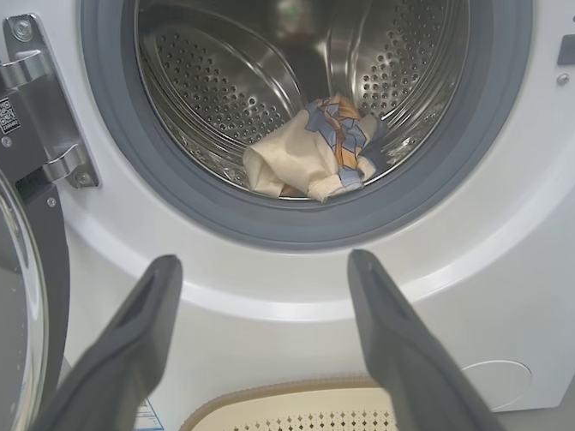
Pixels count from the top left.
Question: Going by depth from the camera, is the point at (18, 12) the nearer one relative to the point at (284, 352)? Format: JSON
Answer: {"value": true}

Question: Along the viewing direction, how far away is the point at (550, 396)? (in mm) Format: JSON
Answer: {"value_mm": 488}

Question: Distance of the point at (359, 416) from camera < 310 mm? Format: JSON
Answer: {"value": false}

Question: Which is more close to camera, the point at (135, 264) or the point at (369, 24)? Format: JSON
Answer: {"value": "point at (135, 264)"}

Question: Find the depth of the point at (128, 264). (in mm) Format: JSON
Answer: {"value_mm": 374}

